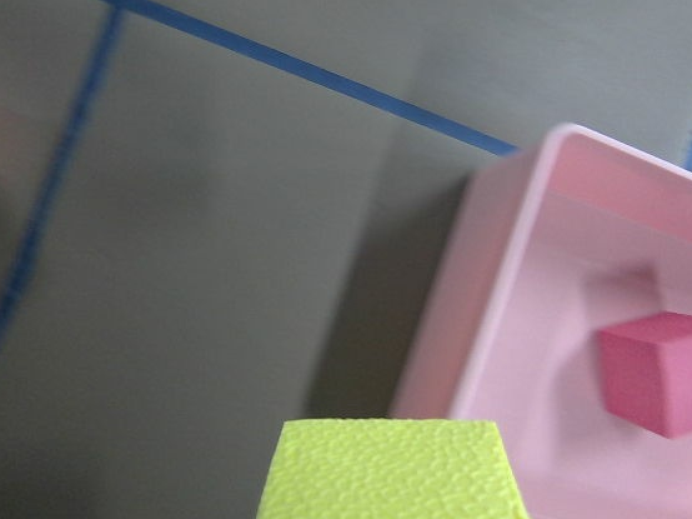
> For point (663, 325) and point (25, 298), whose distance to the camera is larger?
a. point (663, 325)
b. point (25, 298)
a
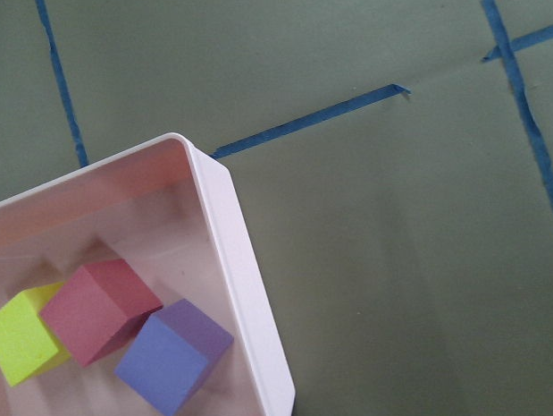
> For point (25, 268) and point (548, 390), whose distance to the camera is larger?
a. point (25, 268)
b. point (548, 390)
a
